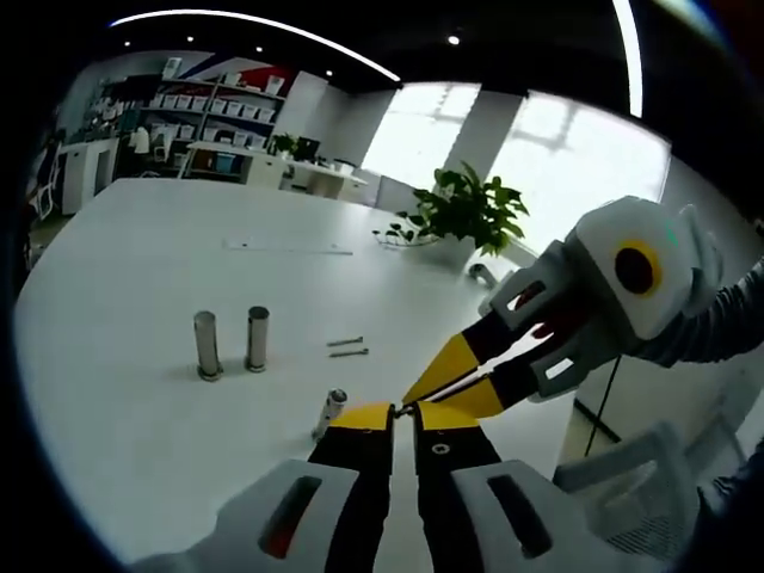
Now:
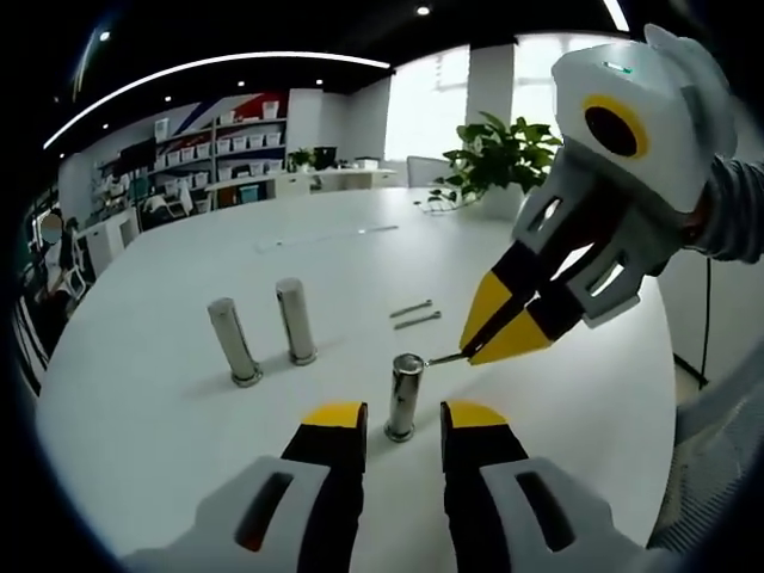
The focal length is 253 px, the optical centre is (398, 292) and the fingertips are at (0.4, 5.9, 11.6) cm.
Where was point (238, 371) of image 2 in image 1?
[205, 367]
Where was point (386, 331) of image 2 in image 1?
[323, 357]
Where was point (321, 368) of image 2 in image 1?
[271, 379]
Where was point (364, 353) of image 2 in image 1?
[305, 374]
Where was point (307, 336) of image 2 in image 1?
[264, 352]
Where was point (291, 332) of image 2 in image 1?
[253, 347]
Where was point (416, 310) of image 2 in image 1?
[349, 344]
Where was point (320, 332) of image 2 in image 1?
[272, 346]
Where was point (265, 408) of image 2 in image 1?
[223, 408]
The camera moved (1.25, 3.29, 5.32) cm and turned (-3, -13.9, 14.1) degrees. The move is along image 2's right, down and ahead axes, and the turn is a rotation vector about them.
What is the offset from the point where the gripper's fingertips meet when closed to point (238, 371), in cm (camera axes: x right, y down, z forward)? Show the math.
Match in image 1: (205, 367)
Lens distortion: too large to triangulate
Depth by eye ≈ 15.0 cm
Right of the camera ≈ -11.6 cm
Down from the camera ≈ 5.7 cm
Offset = (right, down, depth) - fingertips = (-11.6, 5.7, 15.0) - (0.4, 5.9, 11.6) = (-12.0, -0.2, 3.4) cm
Between the fingers? no
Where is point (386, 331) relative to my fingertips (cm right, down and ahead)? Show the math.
Match in image 1: (323, 357)
Lens distortion: too large to triangulate
Depth by eye ≈ 22.8 cm
Right of the camera = (x - centre x) · depth / focal length = (386 - 398) · 22.8 / 253 = -1.1 cm
Down from the camera = (y - centre y) · depth / focal length = (331 - 292) · 22.8 / 253 = 3.5 cm
Offset = (right, down, depth) - fingertips = (-1.1, 3.5, 22.8) - (0.4, 5.9, 11.6) = (-1.5, -2.4, 11.2) cm
Between the fingers? no
